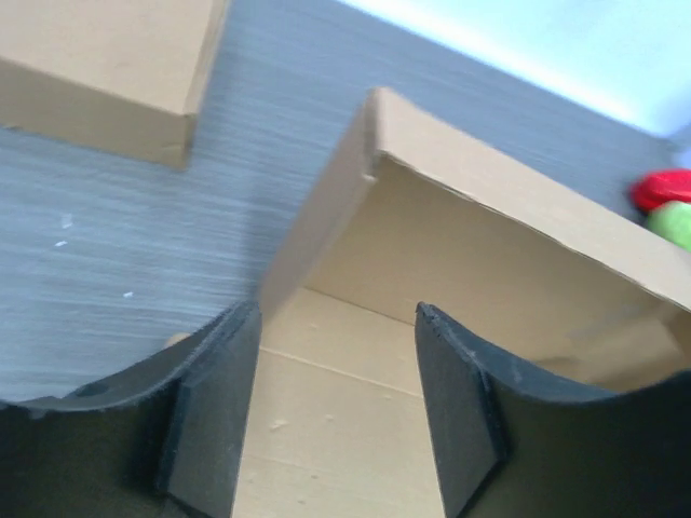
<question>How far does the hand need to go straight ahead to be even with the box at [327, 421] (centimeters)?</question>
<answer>around 2.3 centimeters</answer>
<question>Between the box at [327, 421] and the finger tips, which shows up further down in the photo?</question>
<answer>the box at [327, 421]</answer>
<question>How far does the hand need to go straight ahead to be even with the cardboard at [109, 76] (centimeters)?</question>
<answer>around 18.7 centimeters</answer>
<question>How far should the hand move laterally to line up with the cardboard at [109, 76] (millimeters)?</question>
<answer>left 149 millimeters</answer>
